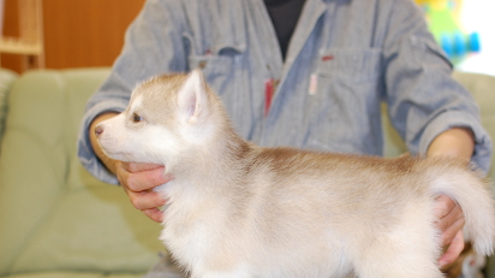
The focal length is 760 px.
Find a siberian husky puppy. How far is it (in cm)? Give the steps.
Pixel: (294, 218)
Edge pixels: (100, 142), (489, 250)
Span in pixels = √((489 − 100)² + (250 − 142)²) = 404 px
Actual span ≈ 41.0 cm
Distance from the camera = focal length × actual span ÷ span in pixels = 760 × 41.0 ÷ 404 = 77.1 cm
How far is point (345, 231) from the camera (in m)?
0.760
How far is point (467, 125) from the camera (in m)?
0.961
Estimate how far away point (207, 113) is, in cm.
77.1
